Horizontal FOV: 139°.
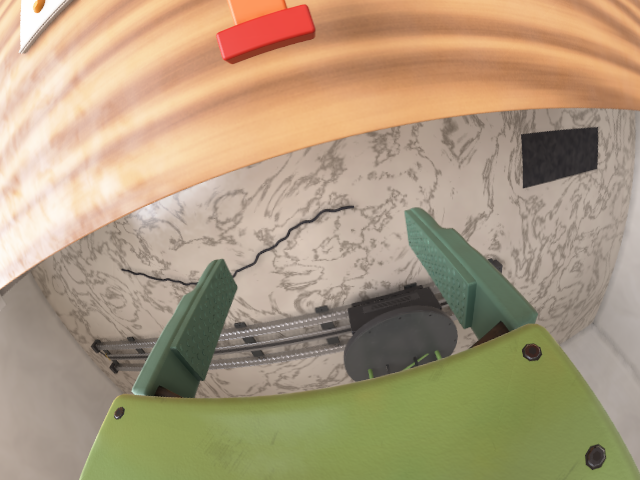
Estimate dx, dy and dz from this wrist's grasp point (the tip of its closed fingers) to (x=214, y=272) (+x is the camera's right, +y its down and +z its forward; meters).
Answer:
(-0.053, 0.011, -0.014)

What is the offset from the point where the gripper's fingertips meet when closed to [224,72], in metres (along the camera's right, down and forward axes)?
(-0.063, -0.122, 0.002)

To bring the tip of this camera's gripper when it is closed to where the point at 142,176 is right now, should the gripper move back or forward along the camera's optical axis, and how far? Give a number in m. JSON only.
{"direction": "forward", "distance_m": 0.031}

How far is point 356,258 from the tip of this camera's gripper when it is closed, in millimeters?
935

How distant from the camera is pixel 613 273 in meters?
1.22

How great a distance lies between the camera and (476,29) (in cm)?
13.2

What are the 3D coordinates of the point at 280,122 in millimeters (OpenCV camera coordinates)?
(-27, -80, 167)

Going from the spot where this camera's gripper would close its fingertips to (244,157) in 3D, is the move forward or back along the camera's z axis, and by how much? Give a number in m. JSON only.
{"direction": "forward", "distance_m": 0.030}

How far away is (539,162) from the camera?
882 millimetres

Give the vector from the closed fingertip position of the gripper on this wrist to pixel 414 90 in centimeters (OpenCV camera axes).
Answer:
(6.9, -11.2, 1.1)

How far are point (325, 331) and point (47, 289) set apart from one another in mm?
1970

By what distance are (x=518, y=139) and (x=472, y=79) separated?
105.3 cm

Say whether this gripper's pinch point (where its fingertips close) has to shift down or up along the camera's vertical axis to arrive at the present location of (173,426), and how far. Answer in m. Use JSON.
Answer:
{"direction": "down", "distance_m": 0.033}

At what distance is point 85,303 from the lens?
3.857ft

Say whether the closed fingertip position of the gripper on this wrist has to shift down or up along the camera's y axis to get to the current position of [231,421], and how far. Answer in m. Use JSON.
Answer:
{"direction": "down", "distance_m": 0.028}

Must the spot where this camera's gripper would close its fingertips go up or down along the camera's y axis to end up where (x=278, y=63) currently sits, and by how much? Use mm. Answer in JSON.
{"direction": "up", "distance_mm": 125}

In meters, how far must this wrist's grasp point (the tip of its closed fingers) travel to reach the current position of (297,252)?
0.91

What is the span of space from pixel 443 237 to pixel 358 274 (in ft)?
3.34

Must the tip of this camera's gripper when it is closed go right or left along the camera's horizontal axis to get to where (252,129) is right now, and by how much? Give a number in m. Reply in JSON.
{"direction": "left", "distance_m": 0.044}

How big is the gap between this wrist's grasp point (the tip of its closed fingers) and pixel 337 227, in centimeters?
86.4
